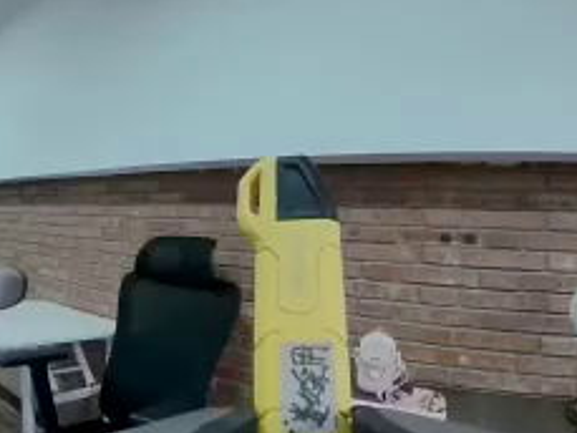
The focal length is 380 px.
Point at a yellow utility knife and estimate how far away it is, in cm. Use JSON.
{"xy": [291, 331], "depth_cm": 9.2}
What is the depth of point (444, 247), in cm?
109.2
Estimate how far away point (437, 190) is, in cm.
112.4
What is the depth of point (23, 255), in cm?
193.4
